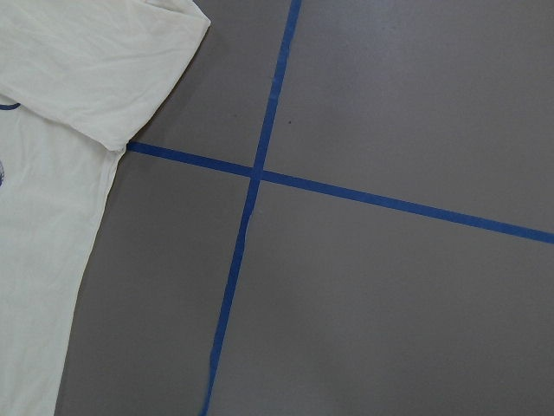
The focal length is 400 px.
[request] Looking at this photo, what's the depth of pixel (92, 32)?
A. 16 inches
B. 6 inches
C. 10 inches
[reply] A
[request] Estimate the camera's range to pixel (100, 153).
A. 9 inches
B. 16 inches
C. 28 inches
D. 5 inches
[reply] B
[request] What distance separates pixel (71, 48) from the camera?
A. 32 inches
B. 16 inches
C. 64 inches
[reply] B
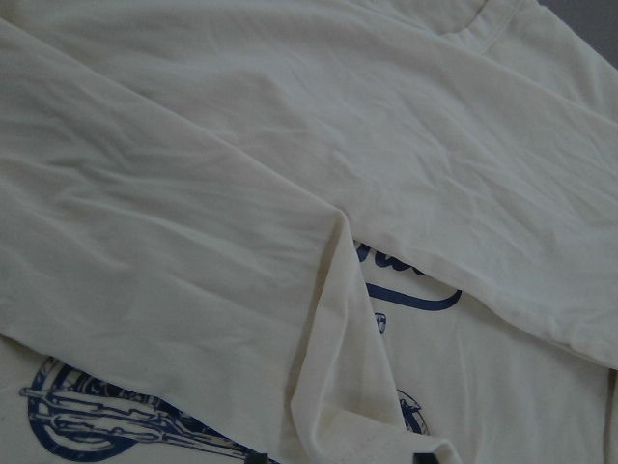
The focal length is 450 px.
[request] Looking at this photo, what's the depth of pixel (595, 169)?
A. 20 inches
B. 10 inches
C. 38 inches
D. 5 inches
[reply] B
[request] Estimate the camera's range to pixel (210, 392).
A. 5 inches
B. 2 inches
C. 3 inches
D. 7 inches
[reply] D
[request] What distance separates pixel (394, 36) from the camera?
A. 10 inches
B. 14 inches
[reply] A
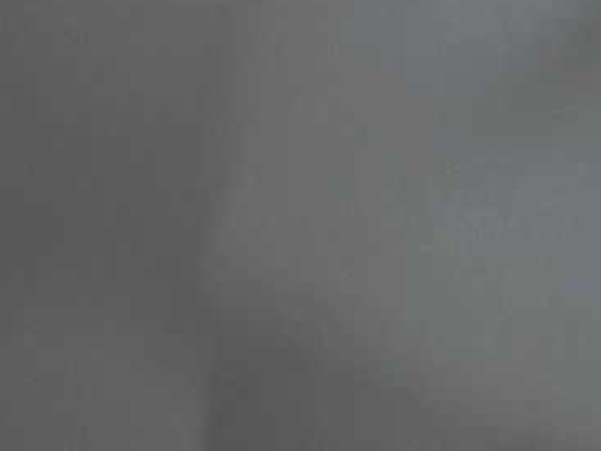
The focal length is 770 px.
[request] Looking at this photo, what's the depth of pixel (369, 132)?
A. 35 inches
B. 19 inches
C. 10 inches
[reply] C
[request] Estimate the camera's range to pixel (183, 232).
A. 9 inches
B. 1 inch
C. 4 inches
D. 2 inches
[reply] A
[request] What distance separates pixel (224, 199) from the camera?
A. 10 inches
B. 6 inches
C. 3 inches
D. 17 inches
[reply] A
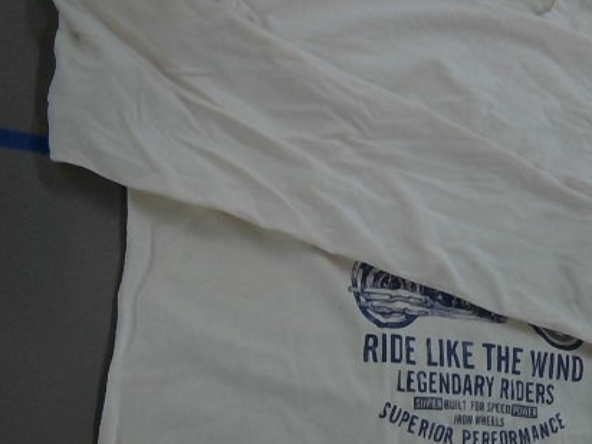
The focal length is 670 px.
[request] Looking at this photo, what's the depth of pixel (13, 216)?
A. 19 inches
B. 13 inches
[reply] B
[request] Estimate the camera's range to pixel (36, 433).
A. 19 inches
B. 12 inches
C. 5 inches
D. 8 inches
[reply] B
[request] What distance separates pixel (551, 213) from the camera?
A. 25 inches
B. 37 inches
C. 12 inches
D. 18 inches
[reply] D
